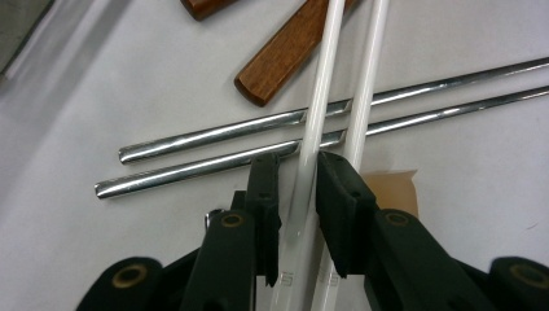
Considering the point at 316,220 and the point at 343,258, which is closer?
the point at 343,258

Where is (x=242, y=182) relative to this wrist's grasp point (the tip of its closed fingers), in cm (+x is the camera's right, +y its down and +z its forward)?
(-2.3, 0.4, 0.1)

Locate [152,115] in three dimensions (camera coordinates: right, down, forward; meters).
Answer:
(-0.049, -0.016, 0.113)

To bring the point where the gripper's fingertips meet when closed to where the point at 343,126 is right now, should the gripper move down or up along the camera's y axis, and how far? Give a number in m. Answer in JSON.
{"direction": "up", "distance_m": 0.019}

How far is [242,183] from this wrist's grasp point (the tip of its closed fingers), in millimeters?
23

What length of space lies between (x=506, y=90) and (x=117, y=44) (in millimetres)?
170

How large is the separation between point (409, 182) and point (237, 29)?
0.303 ft

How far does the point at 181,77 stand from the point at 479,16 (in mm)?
136

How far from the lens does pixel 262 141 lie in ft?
0.378

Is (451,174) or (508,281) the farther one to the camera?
(451,174)

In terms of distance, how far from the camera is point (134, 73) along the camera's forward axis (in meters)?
0.114

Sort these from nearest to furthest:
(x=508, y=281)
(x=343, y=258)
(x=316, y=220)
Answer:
(x=508, y=281), (x=343, y=258), (x=316, y=220)

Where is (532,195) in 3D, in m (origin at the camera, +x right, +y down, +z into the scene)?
(0.113, 0.017, 0.121)

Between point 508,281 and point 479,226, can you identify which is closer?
point 508,281

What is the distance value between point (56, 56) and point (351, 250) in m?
0.132

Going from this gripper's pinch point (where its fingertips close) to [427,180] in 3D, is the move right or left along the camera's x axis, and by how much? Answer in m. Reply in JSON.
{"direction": "right", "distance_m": 0.055}

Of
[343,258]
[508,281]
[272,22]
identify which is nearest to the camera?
[508,281]

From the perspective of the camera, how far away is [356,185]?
2.93 inches

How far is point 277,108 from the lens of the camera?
0.384ft

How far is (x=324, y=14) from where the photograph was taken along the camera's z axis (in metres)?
0.112

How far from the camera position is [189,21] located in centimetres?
11.8

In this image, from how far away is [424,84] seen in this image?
12.1 centimetres

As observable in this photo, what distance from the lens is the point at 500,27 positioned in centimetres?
12.7

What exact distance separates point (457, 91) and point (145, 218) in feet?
0.467

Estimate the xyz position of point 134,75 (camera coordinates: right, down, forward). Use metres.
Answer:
(-0.057, -0.032, 0.114)

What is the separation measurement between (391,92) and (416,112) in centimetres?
1.4

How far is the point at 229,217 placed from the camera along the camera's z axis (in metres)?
0.070
